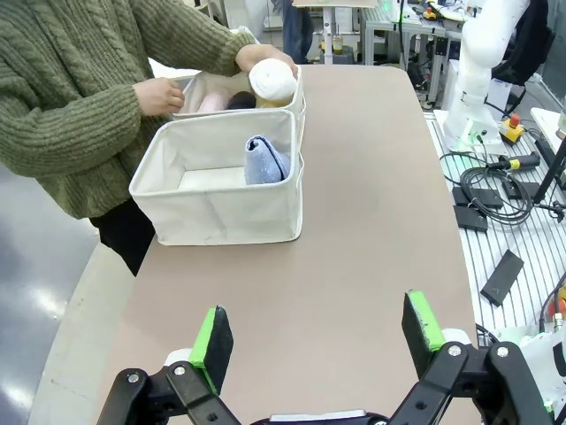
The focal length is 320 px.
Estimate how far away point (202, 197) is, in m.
0.499
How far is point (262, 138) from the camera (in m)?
0.477
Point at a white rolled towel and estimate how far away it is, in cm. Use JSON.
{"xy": [272, 81], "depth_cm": 63.5}
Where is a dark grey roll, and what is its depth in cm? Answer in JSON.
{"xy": [238, 98], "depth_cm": 79.0}
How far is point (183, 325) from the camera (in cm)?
49.0
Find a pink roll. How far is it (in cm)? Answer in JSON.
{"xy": [213, 102], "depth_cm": 78.2}
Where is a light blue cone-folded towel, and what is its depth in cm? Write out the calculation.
Pixel: (265, 158)
Edge pixels: (267, 139), (267, 183)
Span in the image = 183 - 139 = 44 px
Real span ≈ 6.9 cm
Depth = focal length · real span / span in the image = 320 · 6.9 / 44 = 50.2 cm
